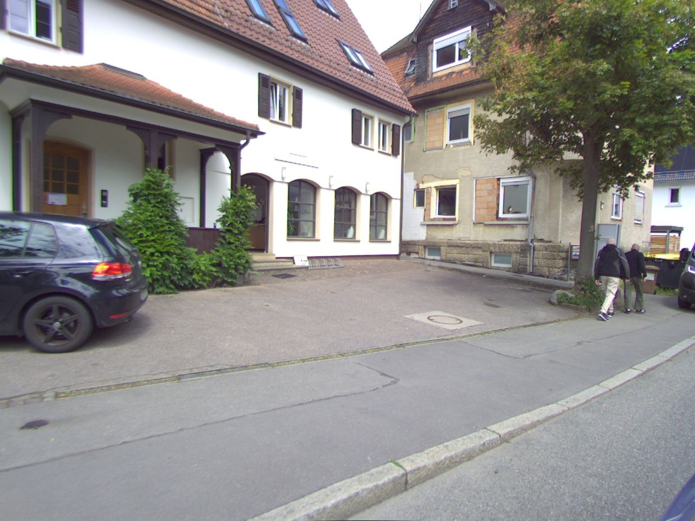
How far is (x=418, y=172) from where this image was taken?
2034 cm

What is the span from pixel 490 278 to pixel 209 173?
893 cm

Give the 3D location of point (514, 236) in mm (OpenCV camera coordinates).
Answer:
(6668, -929, 16912)

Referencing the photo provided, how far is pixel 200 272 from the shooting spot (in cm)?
893

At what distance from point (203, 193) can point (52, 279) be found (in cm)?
627

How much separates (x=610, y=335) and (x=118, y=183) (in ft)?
33.0

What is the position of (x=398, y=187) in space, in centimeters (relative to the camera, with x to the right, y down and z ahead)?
(205, -279, 1704)

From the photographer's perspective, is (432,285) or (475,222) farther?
(475,222)

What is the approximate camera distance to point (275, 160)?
40.9ft

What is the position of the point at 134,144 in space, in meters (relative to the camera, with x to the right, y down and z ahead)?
(-4.64, -2.44, 9.62)

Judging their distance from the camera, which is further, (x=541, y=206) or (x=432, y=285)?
(x=541, y=206)

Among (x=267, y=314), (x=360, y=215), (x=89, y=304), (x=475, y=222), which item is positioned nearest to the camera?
(x=89, y=304)

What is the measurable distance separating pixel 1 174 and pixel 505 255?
15.9 m

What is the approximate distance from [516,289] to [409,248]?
9364mm

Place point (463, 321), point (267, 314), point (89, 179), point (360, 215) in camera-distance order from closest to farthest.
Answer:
point (267, 314) → point (463, 321) → point (89, 179) → point (360, 215)

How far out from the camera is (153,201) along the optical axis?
27.3 ft

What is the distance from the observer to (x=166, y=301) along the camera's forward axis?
7604 millimetres

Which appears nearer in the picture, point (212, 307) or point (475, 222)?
point (212, 307)

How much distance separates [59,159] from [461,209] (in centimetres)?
1437

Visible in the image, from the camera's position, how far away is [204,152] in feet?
35.2

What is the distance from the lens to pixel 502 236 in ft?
56.7

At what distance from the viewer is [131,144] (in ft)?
31.4

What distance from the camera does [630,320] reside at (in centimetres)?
882
